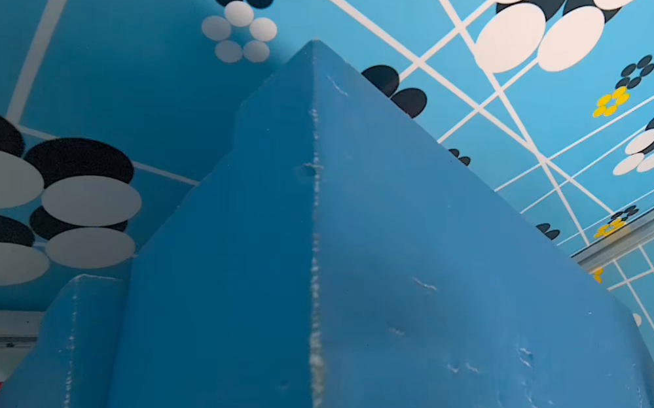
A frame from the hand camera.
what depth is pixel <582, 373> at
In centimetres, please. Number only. 18
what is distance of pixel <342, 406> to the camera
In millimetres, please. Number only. 88
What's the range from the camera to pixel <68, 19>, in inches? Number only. 10
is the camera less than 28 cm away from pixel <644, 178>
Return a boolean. false
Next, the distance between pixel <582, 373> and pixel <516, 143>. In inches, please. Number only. 10
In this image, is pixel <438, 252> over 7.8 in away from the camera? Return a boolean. false
